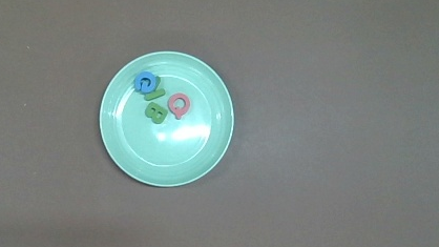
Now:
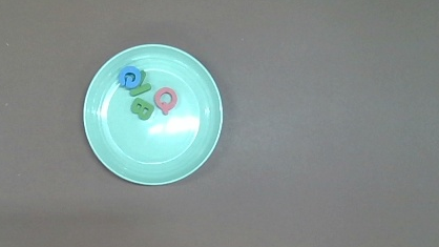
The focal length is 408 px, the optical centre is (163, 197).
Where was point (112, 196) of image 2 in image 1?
[124, 196]
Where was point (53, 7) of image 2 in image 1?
[73, 14]
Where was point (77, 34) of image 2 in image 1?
[95, 39]
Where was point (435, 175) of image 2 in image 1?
[436, 184]
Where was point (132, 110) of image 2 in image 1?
[147, 114]
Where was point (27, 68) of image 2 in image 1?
[46, 71]
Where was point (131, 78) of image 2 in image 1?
[147, 83]
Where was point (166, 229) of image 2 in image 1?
[175, 230]
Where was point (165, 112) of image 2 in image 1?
[178, 117]
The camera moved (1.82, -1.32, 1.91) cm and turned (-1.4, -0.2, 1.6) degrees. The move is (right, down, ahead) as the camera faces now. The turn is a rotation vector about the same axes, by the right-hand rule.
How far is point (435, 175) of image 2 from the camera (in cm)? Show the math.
Same point in image 1: (436, 184)
Lens distortion: small
Without the rotation = (436, 184) rotated by (1.4, 0.2, -1.6) degrees = (438, 166)
Parallax in y = 166 - 175 = -9 px, too small to triangulate
Estimated depth: about 60.7 cm
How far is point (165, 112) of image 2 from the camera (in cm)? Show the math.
Same point in image 1: (178, 117)
Lens distortion: small
Without the rotation = (178, 117) rotated by (1.4, 0.2, -1.6) degrees = (177, 106)
Parallax in x = 177 - 165 = 12 px
Pixels from centre = 177 - 163 = 14 px
Depth = (focal length * move right - pixels from centre * move ahead) / parallax = (408 * 1.82 - 14 * 1.91) / 12 = (742.56 - 26.74) / 12 = 715.82 / 12 = 59.7 cm
